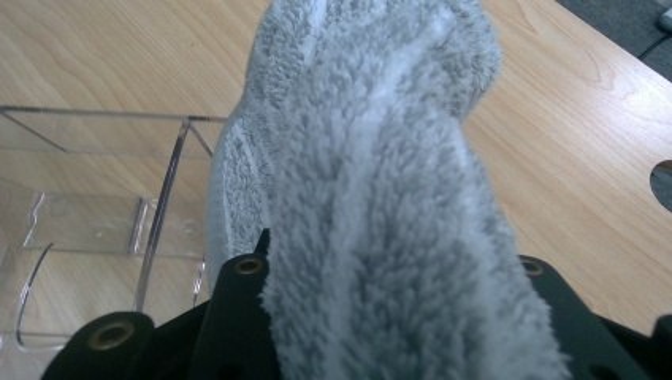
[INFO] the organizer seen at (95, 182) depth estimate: 10.3 inches
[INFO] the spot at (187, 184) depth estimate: 10.3 inches
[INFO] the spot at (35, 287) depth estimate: 9.3 inches
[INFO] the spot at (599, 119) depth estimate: 11.4 inches
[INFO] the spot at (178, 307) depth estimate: 9.2 inches
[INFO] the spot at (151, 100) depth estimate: 11.2 inches
